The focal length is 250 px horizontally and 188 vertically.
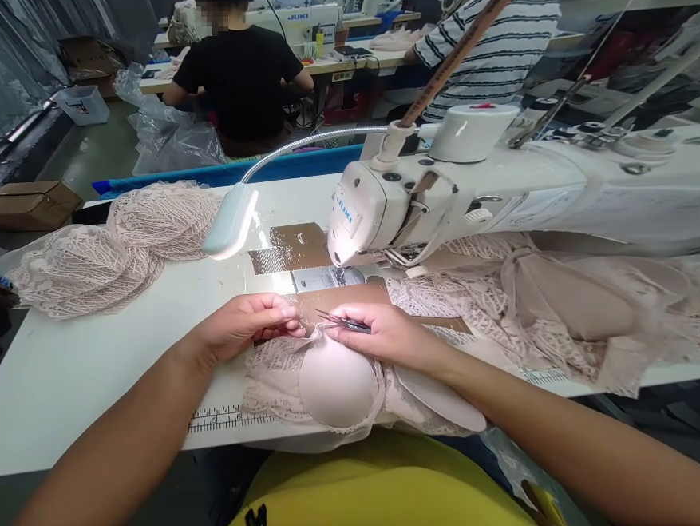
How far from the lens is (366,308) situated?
27.7 cm

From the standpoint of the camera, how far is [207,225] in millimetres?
358

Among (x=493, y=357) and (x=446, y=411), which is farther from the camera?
(x=493, y=357)

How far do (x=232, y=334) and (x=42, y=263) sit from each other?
31.1cm

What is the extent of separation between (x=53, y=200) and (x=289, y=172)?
169.0 centimetres

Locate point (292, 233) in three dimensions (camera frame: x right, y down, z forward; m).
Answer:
(-0.097, -0.066, 0.415)

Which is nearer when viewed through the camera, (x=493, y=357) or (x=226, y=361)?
(x=226, y=361)

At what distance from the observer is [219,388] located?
0.246m

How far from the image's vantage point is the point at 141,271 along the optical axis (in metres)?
0.277

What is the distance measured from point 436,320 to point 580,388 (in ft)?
0.499

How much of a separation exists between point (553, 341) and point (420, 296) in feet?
0.434

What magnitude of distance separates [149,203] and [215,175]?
276mm

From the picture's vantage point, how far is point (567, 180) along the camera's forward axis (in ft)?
0.739

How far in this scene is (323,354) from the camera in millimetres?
277

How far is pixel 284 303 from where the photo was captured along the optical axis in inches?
10.67

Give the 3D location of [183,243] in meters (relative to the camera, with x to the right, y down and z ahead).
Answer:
(-0.251, -0.041, 0.328)

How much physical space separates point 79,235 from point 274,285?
0.954 feet

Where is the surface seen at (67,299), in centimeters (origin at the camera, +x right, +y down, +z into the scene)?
(-36.4, 6.6, 23.3)

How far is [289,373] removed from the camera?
0.276m

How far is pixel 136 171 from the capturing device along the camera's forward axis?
111.2 cm
